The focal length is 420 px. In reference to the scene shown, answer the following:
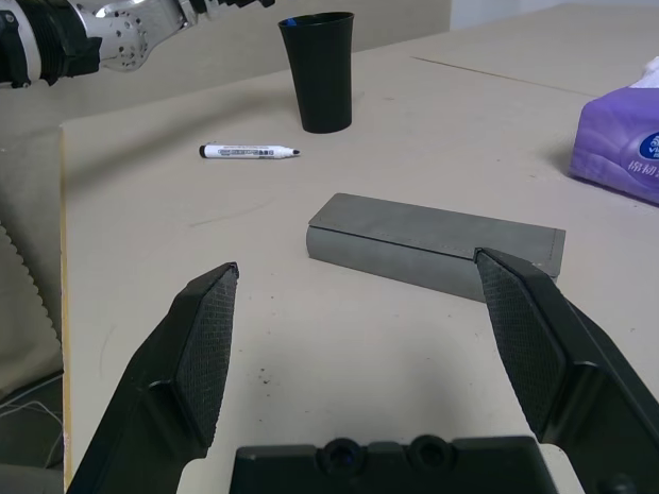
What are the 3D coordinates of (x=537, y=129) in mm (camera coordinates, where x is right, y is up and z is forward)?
(221, 125, 444)

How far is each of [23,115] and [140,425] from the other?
3.800 feet

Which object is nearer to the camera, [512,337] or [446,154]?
[512,337]

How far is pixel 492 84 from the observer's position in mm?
584

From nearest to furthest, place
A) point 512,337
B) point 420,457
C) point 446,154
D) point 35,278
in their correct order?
point 420,457 → point 512,337 → point 446,154 → point 35,278

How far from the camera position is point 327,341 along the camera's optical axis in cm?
23.8

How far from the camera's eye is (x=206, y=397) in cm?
9.4

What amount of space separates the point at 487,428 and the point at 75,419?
0.203m

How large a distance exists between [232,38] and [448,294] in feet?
3.497

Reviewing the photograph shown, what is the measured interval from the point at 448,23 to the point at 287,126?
1.168 metres

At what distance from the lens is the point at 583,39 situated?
0.734 m

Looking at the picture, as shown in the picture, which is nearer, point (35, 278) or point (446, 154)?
point (446, 154)

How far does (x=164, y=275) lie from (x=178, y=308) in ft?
0.720

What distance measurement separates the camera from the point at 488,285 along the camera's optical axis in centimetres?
12.1

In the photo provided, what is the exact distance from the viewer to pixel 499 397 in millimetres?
198

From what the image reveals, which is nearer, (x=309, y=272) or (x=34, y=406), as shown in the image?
(x=309, y=272)

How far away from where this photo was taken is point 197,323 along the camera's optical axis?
0.095 meters

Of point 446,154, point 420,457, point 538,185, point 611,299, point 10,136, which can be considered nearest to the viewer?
point 420,457

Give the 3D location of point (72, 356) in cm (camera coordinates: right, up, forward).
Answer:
(-15.3, -6.5, 24.5)

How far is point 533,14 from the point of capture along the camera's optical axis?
0.996 meters

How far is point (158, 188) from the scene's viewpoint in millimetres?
415

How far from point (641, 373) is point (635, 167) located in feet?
0.574

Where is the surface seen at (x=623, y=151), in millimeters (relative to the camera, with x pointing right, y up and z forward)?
(217, 71, 309)
